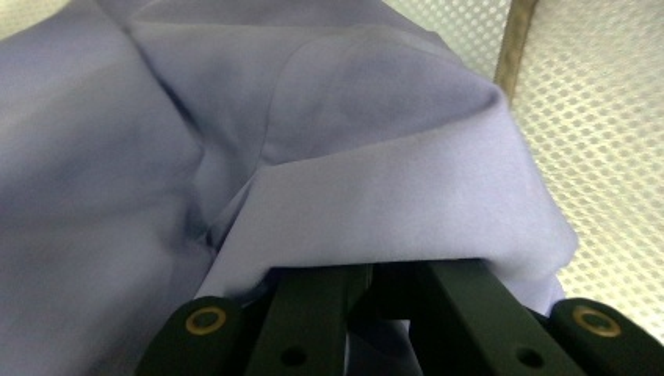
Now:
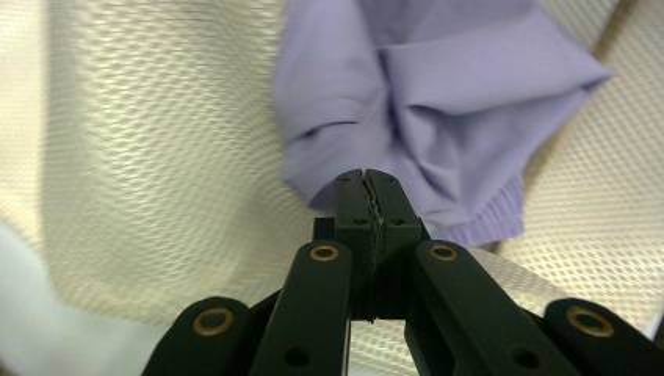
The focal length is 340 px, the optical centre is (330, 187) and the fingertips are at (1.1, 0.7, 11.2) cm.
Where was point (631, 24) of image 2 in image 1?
[539, 29]
